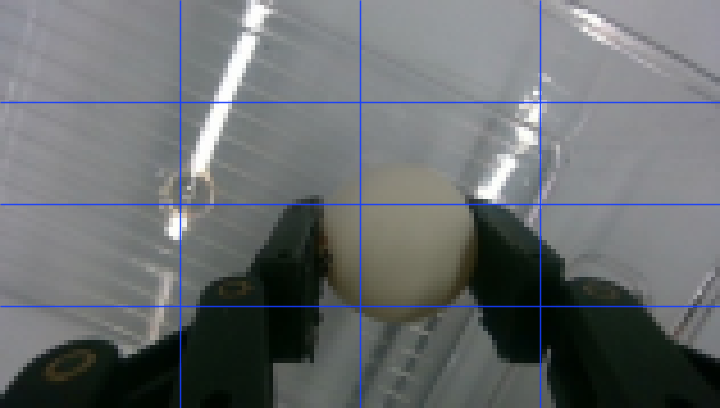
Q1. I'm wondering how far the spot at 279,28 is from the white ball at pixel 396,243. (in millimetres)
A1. About 105 millimetres, straight-line.

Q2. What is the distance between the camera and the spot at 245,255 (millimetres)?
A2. Somewhere near 153 millimetres.

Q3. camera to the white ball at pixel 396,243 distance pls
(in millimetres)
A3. 72 millimetres from the camera.

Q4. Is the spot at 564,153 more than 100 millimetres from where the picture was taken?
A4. yes

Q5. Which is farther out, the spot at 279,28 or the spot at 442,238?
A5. It's the spot at 279,28.

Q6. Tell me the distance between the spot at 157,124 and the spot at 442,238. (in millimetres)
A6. About 125 millimetres apart.

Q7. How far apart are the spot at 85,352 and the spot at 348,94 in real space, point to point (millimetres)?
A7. Around 113 millimetres.

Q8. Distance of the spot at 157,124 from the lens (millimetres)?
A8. I'd estimate 143 millimetres.

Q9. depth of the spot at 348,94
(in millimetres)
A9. 140 millimetres.

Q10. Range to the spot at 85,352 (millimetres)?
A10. Estimated at 55 millimetres.

